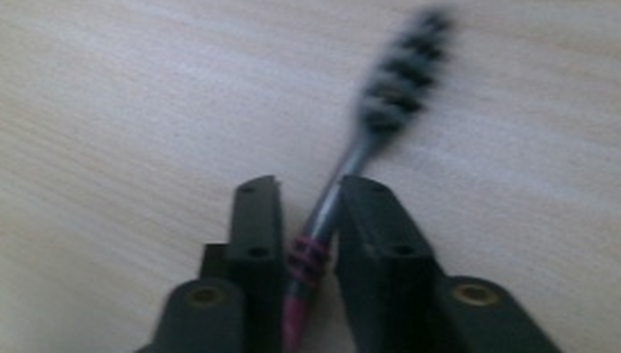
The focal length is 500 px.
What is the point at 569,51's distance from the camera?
116mm

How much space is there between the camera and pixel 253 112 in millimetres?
122

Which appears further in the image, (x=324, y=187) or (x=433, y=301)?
(x=324, y=187)

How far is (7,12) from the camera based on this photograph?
13.2cm

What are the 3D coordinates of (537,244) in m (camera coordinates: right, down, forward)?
(0.050, 0.015, 0.113)

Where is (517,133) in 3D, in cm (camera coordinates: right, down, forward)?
(4.6, -1.0, 11.5)

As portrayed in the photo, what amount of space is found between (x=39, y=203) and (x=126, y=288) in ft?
0.109

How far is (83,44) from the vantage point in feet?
0.421

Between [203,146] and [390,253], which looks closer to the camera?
[390,253]

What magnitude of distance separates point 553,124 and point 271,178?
0.210 ft

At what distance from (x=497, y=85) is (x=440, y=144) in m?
0.018

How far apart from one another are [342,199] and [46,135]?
0.085 metres

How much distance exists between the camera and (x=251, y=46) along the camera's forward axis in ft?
0.406

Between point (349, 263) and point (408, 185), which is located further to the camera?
point (408, 185)

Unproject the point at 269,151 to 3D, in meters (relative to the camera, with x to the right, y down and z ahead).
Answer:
(-0.010, -0.006, 0.120)

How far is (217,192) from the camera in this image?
120 mm

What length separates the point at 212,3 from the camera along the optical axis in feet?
0.413

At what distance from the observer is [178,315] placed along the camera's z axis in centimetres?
6.3

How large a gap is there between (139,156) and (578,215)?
103mm

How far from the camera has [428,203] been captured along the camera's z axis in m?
0.116
